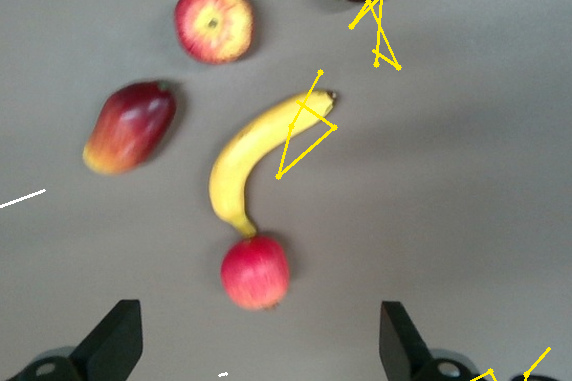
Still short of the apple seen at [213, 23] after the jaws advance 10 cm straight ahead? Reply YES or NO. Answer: YES
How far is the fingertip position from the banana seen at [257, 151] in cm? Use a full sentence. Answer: The Euclidean distance from the gripper fingertips to the banana seen at [257, 151] is 27.8 cm.
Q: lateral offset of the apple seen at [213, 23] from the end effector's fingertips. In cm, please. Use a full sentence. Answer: The left/right gap between the gripper fingers and the apple seen at [213, 23] measures 5.7 cm left.
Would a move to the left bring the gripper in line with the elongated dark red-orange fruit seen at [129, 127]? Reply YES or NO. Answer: YES
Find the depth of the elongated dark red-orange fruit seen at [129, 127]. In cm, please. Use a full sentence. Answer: Looking through the camera, the elongated dark red-orange fruit seen at [129, 127] is about 41.0 cm away.
